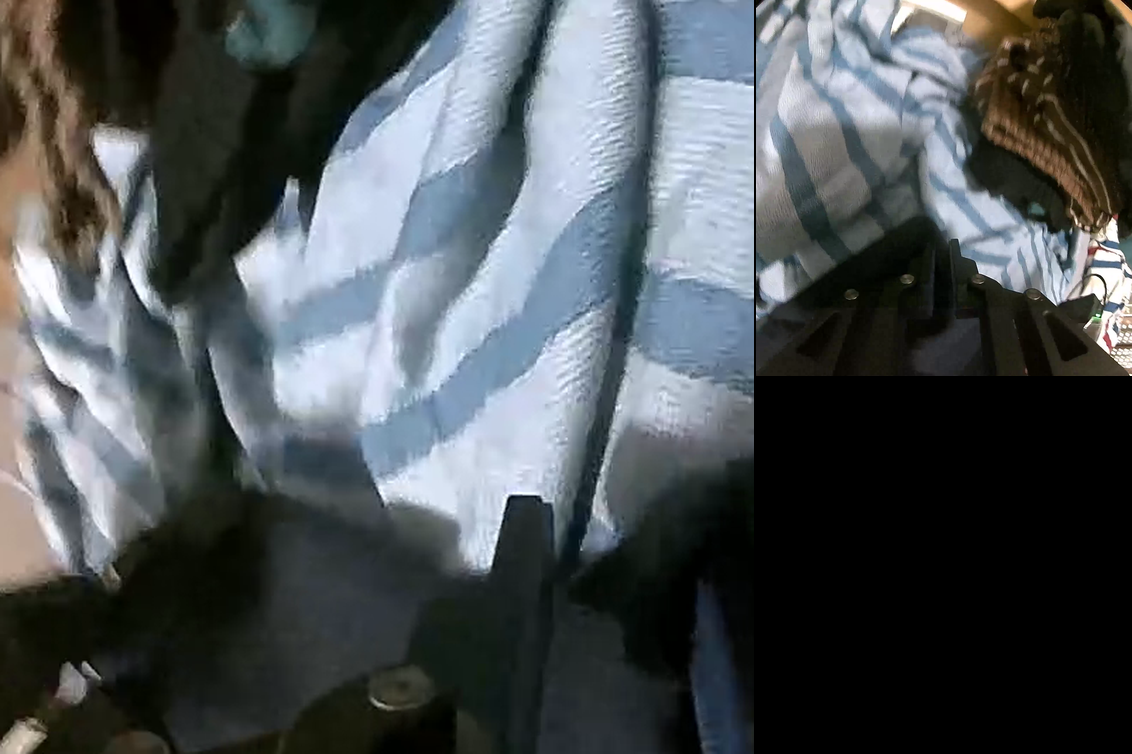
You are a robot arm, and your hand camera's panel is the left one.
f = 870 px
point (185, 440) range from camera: 24.6 centimetres
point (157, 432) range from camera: 24.6 centimetres
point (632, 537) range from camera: 12.0 centimetres
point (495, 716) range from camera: 8.4 centimetres
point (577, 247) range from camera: 11.5 centimetres
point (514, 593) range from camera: 10.4 centimetres
